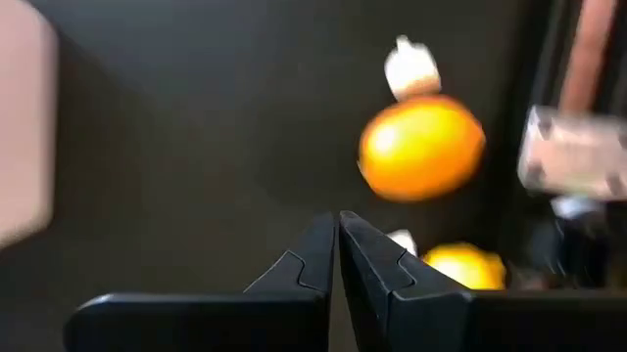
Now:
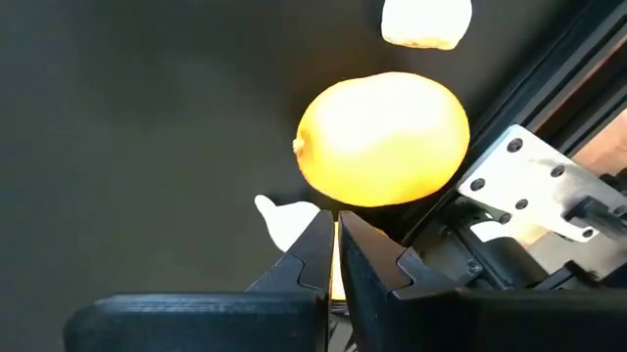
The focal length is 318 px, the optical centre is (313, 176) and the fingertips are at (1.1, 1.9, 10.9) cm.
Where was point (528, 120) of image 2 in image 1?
[548, 98]
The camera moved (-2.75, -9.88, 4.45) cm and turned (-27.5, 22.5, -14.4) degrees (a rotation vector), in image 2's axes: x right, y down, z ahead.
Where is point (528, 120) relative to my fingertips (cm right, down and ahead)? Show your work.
In image 1: (548, 98)
Lens distortion: small
Corrected for the turn = (548, 98) rotated by (27.5, -22.5, 14.4) degrees = (447, -9)
Parallax in y = -9 − 120 = -129 px
Pixels from centre = -9 − 176 = -185 px
Depth = (focal length × move down − pixels from centre × move ahead) ÷ parallax = (318 × (-9.88) − (-185) × 4.45) ÷ (-129) = (-3141.84 − (-823.25)) ÷ (-129) = -2318.59 ÷ (-129) = 18.0 cm
Right of the camera = (x − centre x) × depth ÷ focal length = (528 − 313) × 18.0 ÷ 318 = 12.2 cm
Down from the camera = (y − centre y) × depth ÷ focal length = (120 − 176) × 18.0 ÷ 318 = -3.2 cm
Offset = (right, down, depth) − fingertips = (12.2, -3.2, 18.0) − (1.1, 1.9, 10.9) = (11.1, -5.1, 7.1) cm
Between the fingers? no
